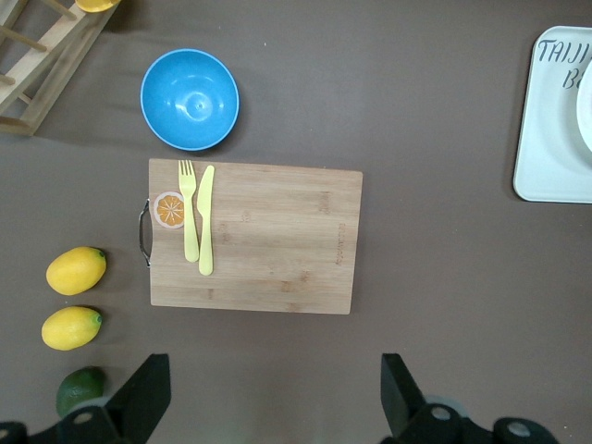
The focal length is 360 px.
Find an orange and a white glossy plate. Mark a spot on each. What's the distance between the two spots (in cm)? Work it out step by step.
Orange: at (167, 213), depth ≈ 55.6 cm
White glossy plate: at (553, 161), depth ≈ 57.9 cm
Offset in the image plane ≈ 62.5 cm
Depth offset = 57.9 - 55.6 = 2.3 cm
Straight-line distance = √(offset in the image plane² + depth offset²) = √(62.5² + 2.3²) = 62.5 cm
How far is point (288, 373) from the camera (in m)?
0.627
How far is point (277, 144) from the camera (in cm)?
56.1
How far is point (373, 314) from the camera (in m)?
0.615
